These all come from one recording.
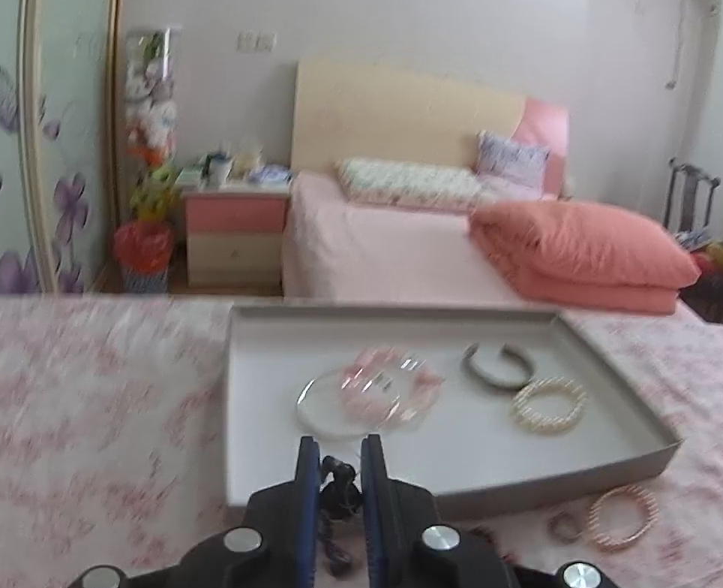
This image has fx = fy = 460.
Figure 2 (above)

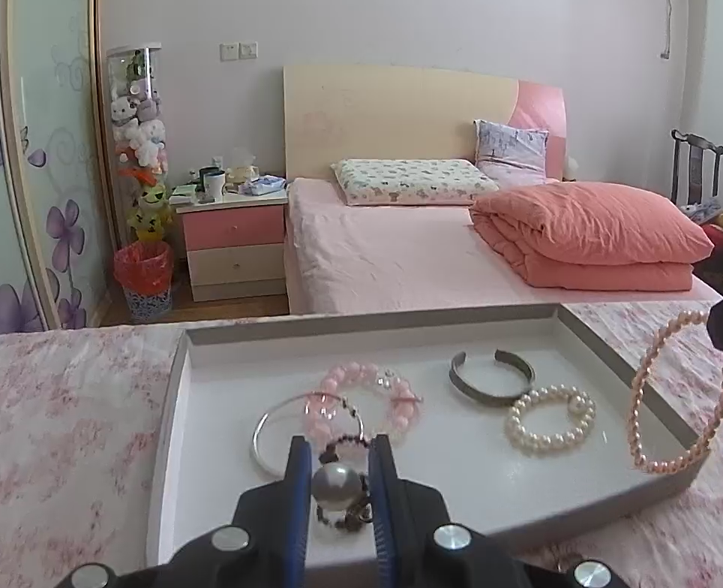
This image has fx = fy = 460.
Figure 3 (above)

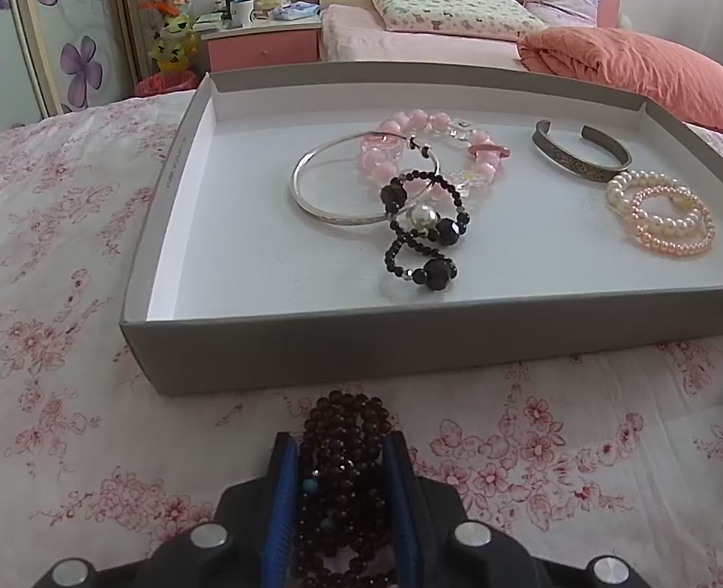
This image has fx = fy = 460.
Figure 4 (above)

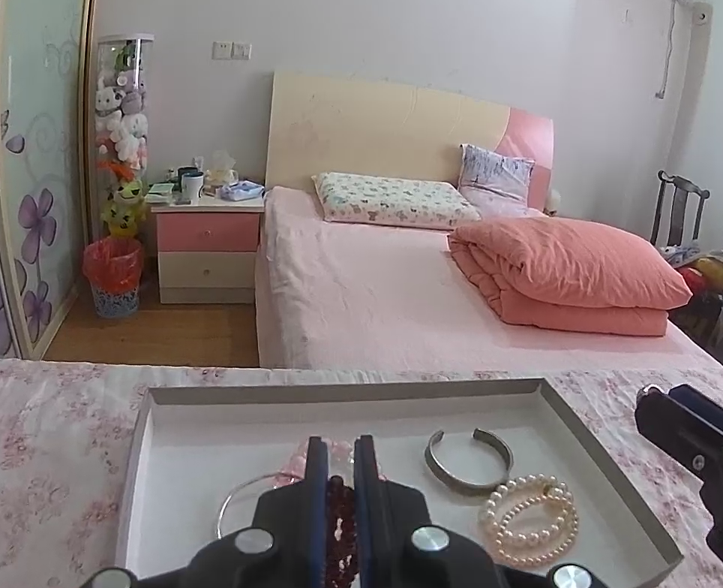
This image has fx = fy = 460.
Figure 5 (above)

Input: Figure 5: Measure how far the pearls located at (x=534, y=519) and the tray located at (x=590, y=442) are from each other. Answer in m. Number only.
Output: 0.08
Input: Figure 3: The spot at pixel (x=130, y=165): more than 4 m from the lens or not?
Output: no
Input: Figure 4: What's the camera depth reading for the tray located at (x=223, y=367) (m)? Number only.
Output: 0.13
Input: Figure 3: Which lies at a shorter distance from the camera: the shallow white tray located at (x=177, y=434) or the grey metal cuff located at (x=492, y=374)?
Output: shallow white tray
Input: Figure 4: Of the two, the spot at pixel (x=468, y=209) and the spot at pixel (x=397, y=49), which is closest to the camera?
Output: spot at pixel (x=468, y=209)
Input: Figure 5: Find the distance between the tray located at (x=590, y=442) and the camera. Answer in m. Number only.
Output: 0.31
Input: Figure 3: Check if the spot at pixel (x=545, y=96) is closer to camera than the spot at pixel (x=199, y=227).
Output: no
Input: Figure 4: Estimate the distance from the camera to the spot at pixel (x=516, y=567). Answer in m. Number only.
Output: 0.06
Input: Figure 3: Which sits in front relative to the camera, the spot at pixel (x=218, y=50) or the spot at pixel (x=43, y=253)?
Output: spot at pixel (x=43, y=253)
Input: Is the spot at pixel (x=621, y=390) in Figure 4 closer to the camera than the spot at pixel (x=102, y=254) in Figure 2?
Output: yes
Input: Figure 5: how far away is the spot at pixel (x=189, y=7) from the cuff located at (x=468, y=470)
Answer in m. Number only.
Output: 2.16
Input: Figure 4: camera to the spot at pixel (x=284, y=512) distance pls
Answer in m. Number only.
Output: 0.08
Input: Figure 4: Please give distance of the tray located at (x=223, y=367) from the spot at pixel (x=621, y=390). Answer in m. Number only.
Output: 0.13
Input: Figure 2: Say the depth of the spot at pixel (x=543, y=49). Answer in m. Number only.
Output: 2.15
